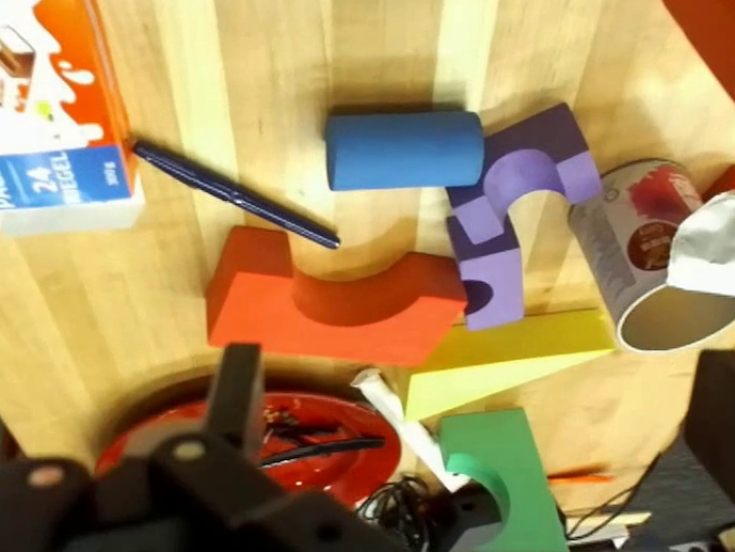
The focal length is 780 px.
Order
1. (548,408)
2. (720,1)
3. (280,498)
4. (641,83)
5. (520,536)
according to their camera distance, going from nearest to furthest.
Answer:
(280,498)
(720,1)
(641,83)
(520,536)
(548,408)

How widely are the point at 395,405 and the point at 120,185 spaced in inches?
11.98

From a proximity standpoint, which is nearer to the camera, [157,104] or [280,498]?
[280,498]

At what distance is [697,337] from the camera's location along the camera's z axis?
0.481m

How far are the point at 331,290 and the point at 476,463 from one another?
0.816 ft

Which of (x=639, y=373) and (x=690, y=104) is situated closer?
(x=690, y=104)

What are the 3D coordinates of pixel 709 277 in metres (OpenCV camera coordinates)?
(0.176, 0.001, 0.412)

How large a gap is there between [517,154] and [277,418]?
311mm

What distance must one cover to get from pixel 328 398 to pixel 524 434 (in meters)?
0.199

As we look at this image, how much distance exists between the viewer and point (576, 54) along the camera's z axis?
0.402m

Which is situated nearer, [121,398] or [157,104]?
[157,104]

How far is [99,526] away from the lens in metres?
0.105

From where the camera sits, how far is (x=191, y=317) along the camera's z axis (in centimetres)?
51.7

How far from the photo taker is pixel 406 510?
78.5cm

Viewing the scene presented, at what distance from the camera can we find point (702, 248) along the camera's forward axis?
1.344 ft

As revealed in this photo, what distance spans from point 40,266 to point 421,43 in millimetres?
257

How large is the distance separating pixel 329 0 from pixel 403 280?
194 mm

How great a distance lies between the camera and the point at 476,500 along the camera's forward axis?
79.1 cm

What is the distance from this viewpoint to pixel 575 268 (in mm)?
546

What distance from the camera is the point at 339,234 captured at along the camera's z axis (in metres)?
0.477

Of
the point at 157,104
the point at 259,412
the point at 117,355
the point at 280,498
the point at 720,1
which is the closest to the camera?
the point at 280,498

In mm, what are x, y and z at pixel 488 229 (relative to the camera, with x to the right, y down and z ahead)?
(66, -26, 436)

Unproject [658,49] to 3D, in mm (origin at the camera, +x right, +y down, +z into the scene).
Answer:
(148, -116, 409)
